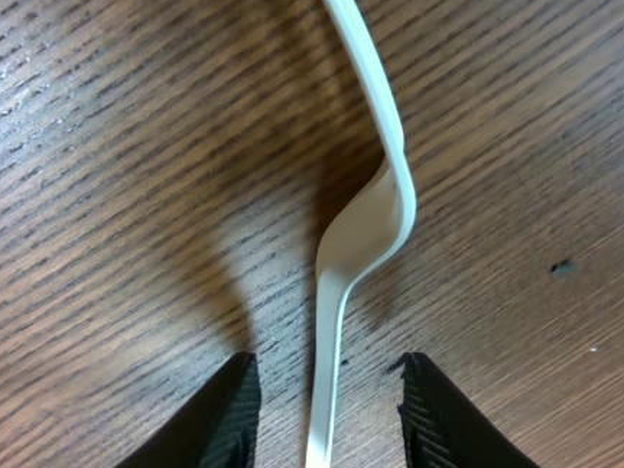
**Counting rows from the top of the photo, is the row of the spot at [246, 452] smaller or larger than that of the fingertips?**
The row number is larger for the spot at [246, 452].

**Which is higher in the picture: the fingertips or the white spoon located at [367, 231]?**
In the picture, the white spoon located at [367, 231] appears higher than the fingertips.

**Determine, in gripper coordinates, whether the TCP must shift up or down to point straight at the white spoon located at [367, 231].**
You'd move up.

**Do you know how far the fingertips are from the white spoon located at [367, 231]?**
Estimated at 3.0 cm.

